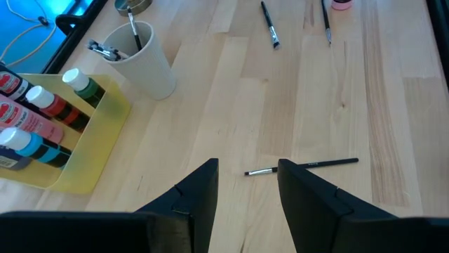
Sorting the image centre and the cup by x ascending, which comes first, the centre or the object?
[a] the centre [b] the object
b
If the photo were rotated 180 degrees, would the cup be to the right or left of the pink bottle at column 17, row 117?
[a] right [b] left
b
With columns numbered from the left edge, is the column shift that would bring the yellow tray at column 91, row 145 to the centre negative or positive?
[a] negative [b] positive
b
